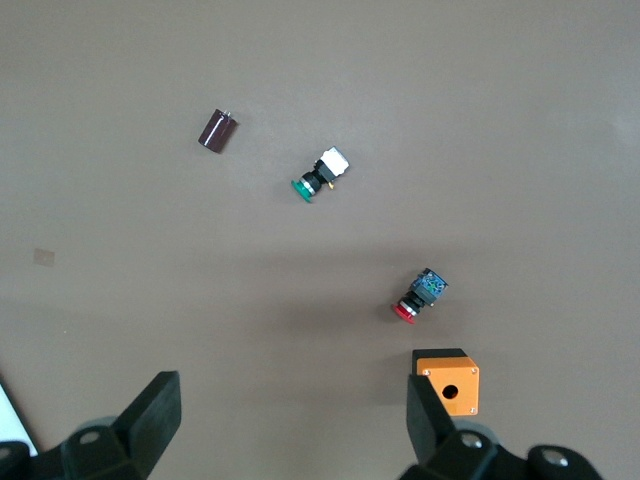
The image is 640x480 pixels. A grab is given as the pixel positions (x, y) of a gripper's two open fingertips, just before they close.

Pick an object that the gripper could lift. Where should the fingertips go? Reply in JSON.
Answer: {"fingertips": [[308, 160], [336, 192]]}

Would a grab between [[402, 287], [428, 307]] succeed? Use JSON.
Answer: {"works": true}

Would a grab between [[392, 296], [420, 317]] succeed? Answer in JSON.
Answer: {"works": true}

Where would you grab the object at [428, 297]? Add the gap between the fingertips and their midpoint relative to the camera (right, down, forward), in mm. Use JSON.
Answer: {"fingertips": [[388, 294], [446, 296]], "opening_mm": 84, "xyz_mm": [139, 78, 564]}

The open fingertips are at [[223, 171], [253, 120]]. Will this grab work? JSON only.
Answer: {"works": false, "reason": "misses"}

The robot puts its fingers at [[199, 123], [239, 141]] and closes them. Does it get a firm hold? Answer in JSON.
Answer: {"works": true}

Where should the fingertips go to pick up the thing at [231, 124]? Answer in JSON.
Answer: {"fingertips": [[203, 122], [235, 142]]}

